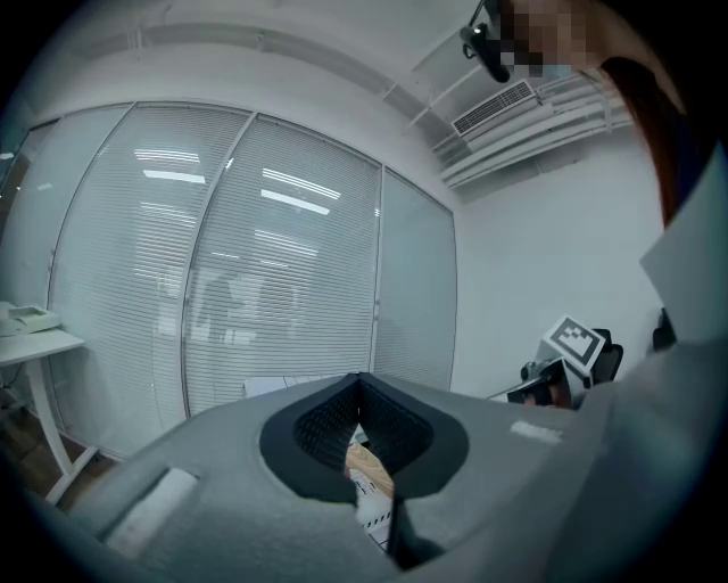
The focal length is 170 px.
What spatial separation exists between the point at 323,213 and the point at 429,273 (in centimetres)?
98.8

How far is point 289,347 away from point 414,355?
933 millimetres

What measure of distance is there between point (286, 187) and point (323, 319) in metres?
0.796

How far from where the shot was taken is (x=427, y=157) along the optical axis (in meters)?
1.656

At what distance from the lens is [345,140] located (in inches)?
42.05

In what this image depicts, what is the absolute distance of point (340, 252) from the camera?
1.013 meters

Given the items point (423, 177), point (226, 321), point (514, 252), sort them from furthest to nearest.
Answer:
point (423, 177), point (514, 252), point (226, 321)

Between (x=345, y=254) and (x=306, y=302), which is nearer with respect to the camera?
(x=306, y=302)

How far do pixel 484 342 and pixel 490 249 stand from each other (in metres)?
0.950

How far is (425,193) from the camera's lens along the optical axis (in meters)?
1.521

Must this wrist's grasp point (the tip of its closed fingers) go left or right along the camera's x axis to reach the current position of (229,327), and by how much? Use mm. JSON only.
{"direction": "left", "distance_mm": 644}

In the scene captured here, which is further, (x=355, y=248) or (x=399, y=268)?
(x=399, y=268)

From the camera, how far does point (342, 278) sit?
1.009m

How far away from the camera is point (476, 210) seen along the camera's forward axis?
1.726 metres

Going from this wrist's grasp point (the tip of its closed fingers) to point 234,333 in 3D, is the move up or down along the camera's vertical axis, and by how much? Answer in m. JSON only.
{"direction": "down", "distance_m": 0.156}

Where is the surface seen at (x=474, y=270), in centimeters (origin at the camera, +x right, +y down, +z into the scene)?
(119.9, -20.2, 165.7)

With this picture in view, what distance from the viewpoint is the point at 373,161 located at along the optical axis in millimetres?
1208

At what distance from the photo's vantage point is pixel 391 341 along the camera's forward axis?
1.162 m

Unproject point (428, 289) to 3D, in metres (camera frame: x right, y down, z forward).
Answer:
(0.550, 0.006, 1.407)

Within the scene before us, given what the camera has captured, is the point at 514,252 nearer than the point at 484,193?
Yes

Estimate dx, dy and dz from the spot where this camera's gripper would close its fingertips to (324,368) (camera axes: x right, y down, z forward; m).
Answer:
(-0.227, 0.393, 0.793)

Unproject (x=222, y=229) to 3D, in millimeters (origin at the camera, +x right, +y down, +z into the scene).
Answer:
(-702, -297, 687)

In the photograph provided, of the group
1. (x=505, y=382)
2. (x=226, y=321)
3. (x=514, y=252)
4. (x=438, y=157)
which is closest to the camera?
(x=226, y=321)

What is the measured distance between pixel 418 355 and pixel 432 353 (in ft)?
0.654

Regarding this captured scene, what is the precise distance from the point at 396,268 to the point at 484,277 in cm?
105.6

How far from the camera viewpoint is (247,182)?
0.749 m

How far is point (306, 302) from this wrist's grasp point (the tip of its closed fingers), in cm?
83.9
